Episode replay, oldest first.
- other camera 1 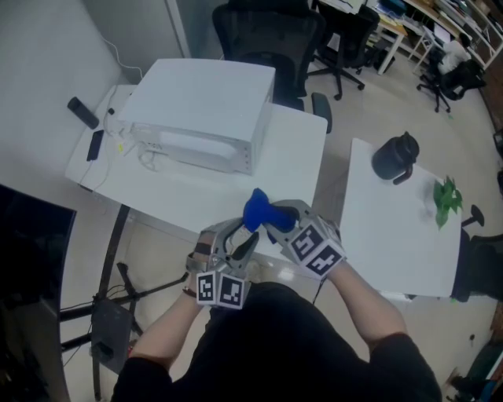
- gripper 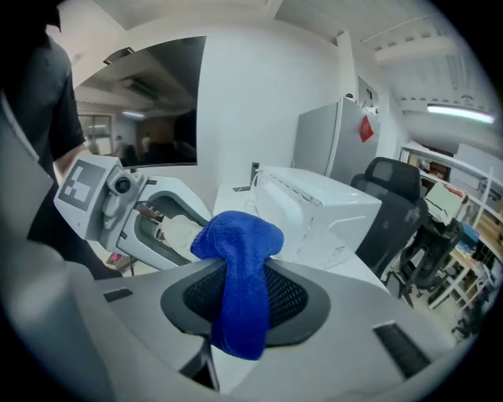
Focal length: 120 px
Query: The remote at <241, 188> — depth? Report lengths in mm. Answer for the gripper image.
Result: 998
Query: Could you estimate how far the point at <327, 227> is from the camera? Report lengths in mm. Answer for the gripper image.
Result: 229
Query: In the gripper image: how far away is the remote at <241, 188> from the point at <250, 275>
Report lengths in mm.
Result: 928
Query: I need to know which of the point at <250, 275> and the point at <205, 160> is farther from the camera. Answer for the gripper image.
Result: point at <205, 160>
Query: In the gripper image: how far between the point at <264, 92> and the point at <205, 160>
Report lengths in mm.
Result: 817
